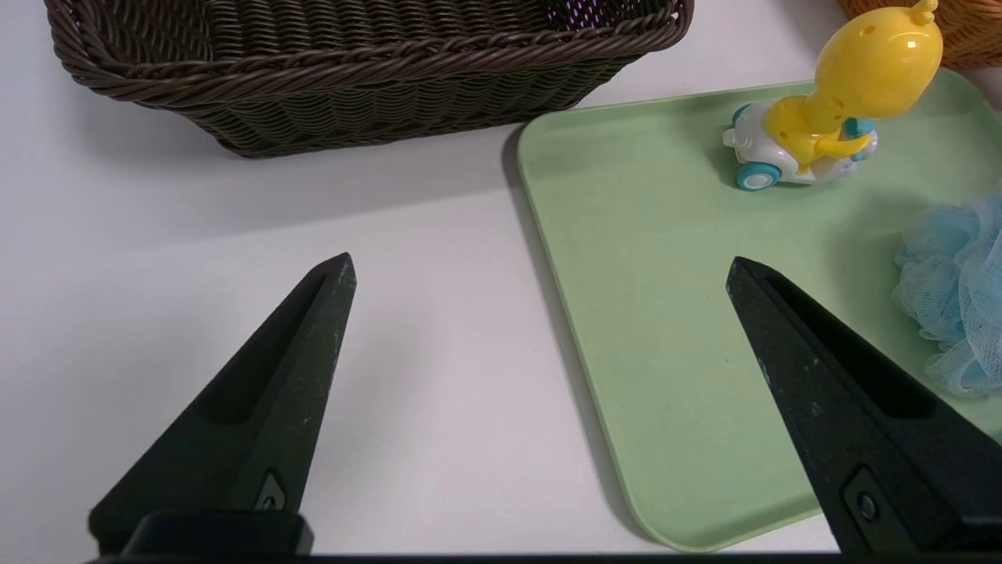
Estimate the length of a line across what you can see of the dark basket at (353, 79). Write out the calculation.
Physical span ~ 26.4 cm
Opposite edges: (73, 79), (610, 79)
Apparent span = 610 - 73 = 537 px
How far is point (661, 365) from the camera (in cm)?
28.8
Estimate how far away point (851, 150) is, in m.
0.303
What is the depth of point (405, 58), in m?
0.228
